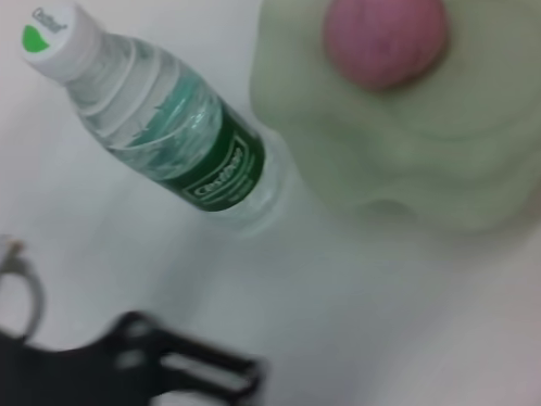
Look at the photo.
- Set the gripper width for the bottle: how wide is it? Use centimeters.
- Around 5.8 cm, I'd say.
- What's the range from the camera to the bottle? Use centimeters.
- It's 31.1 cm away.
- How far is the bottle at (163,122) to the fruit plate at (477,144)? Use centimeters.
- The distance is about 16.7 cm.
